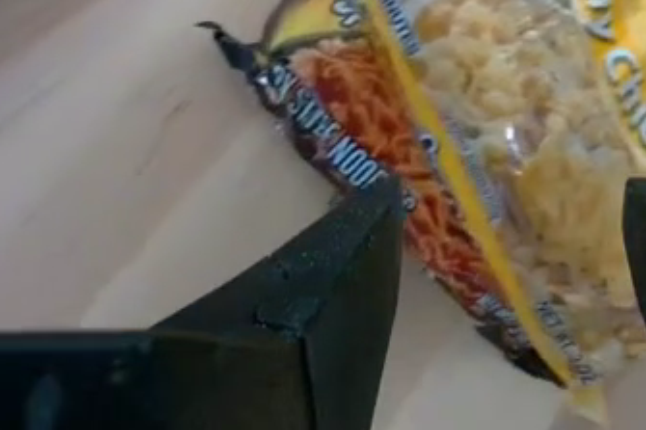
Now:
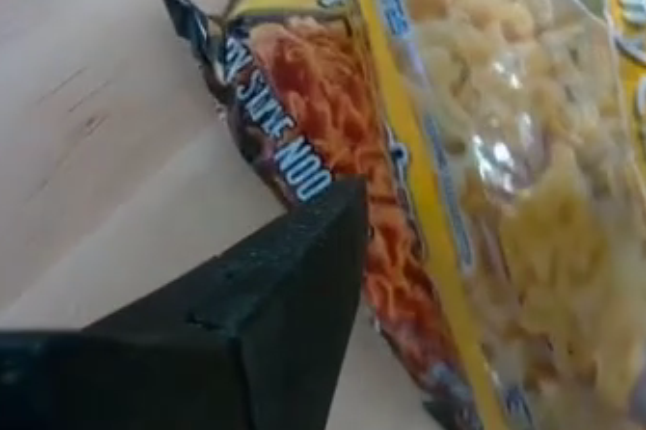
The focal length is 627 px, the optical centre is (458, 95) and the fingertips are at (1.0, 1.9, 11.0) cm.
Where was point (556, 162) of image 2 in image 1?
[552, 131]
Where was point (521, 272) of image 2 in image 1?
[538, 218]
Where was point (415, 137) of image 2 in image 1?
[439, 129]
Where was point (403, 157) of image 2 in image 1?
[433, 144]
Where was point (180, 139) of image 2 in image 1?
[242, 129]
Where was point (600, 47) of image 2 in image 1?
[573, 33]
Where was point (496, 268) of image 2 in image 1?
[518, 218]
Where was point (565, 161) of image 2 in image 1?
[560, 129]
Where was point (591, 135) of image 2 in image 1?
[577, 106]
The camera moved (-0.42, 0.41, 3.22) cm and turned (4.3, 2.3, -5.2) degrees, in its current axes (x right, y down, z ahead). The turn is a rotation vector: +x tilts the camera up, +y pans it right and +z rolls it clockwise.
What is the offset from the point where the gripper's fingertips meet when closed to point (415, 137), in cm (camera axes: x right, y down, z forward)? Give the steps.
Match in image 1: (439, 129)
Lens distortion: too large to triangulate
Depth by eye ≈ 10.2 cm
Right of the camera = (x - centre x) × depth / focal length = (415 - 458) × 10.2 / 627 = -0.7 cm
Down from the camera = (y - centre y) × depth / focal length = (137 - 95) × 10.2 / 627 = 0.7 cm
From the fingertips = (right, down, depth) - fingertips = (-0.7, 0.7, 10.2) - (1.0, 1.9, 11.0) = (-1.7, -1.2, -0.8) cm
Between the fingers? maybe
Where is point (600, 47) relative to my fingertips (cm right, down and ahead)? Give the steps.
Match in image 1: (573, 33)
Lens distortion: small
Without the rotation = (573, 33) rotated by (-4.3, -2.3, 5.2) degrees = (550, 90)
Disparity in x = 550 - 600 = -50 px
Pixels from centre = 550 - 458 = 92 px
Depth = (focal length × move right - pixels from centre × move ahead) / disparity = (627 × (-0.42) - 92 × 3.22) / (-50) = (-263.34 - 296.24) / (-50) = -559.58 / (-50) = 11.2 cm
Right of the camera = (x - centre x) × depth / focal length = (600 - 458) × 11.2 / 627 = 2.5 cm
Down from the camera = (y - centre y) × depth / focal length = (47 - 95) × 11.2 / 627 = -0.9 cm
From the fingertips = (right, down, depth) - fingertips = (2.5, -0.9, 11.2) - (1.0, 1.9, 11.0) = (1.5, -2.8, 0.2) cm
Between the fingers? no
